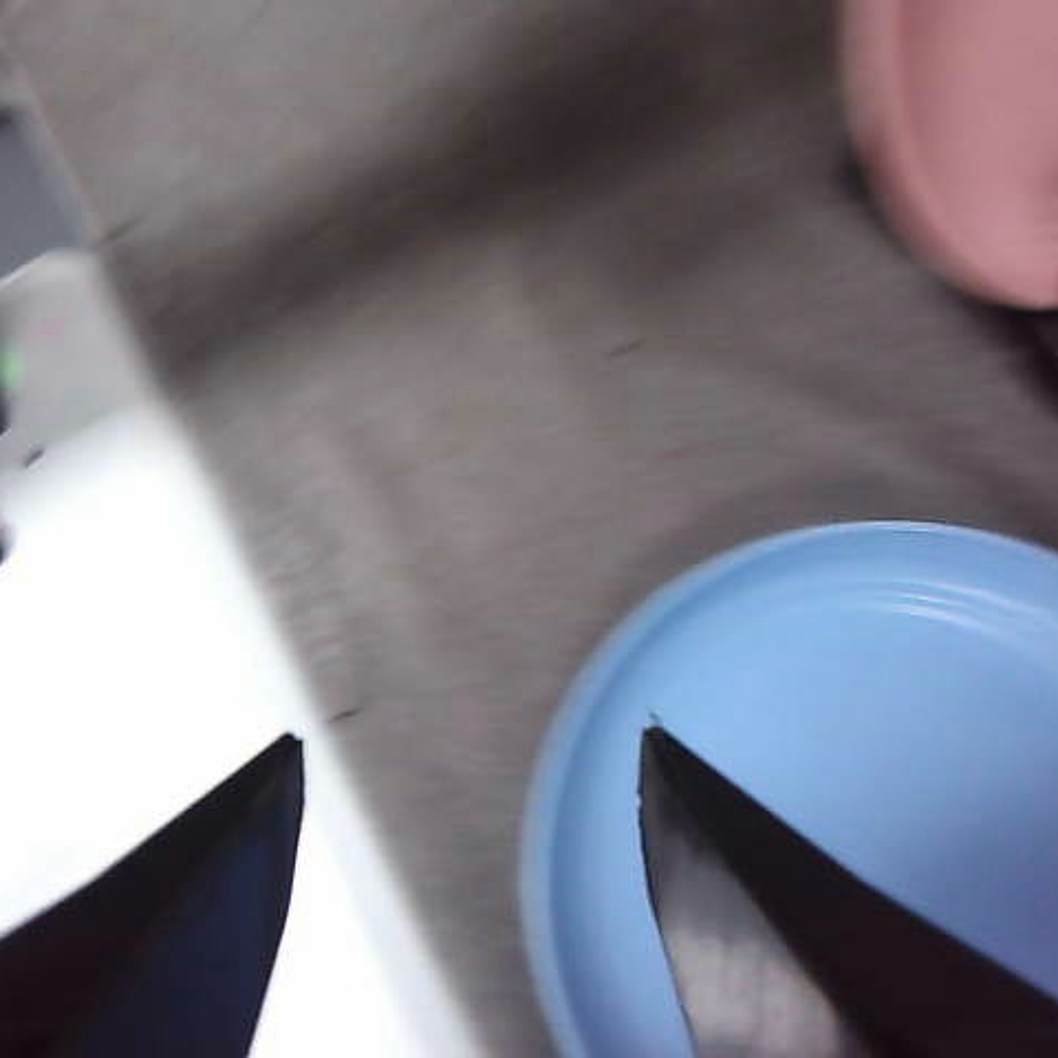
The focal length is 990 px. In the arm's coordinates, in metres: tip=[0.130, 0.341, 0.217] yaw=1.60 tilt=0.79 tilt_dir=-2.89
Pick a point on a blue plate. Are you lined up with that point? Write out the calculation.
Blue plate: at (871, 772)
Where the gripper would land, going straight down: (600, 863)
Offset right in the image ≈ 0.078 m
Offset up in the image ≈ 0.025 m
Image right, in the arm's axes = (cos(yaw), sin(yaw)) = (cos(1.60), sin(1.60)) = (-0.029, 1.000)
Image up, in the arm's axes = (-sin(yaw), cos(yaw)) = (-1.000, -0.029)
Move = offset right * image right + offset up * image up = 0.078 * (-0.029, 1.000) + 0.025 * (-1.000, -0.029) = (-0.027, 0.077) m
Target = tip + move = (0.130, 0.341) + (-0.027, 0.077) = (0.103, 0.418) m
Distance to move = sqrt((-0.027)^2 + 0.077^2) = 0.082 m
Lined up (within 0.02 m)? 0.082 >= 0.02, so no
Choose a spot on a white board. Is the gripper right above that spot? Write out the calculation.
White board: at (34, 752)
Where the gripper would land, going straight down: (600, 863)
Offset right in the image ≈ -0.187 m
Offset up in the image ≈ 0.036 m
Image right, in the arm's axes = (cos(yaw), sin(yaw)) = (cos(1.60), sin(1.60)) = (-0.029, 1.000)
Image up, in the arm's axes = (-sin(yaw), cos(yaw)) = (-1.000, -0.029)
Move = offset right * image right + offset up * image up = -0.187 * (-0.029, 1.000) + 0.036 * (-1.000, -0.029) = (-0.031, -0.188) m
Target = tip + move = (0.130, 0.341) + (-0.031, -0.188) = (0.099, 0.153) m
Distance to move = sqrt((-0.031)^2 + (-0.188)^2) = 0.191 m
Lined up (within 0.02 m)? 0.191 >= 0.02, so no
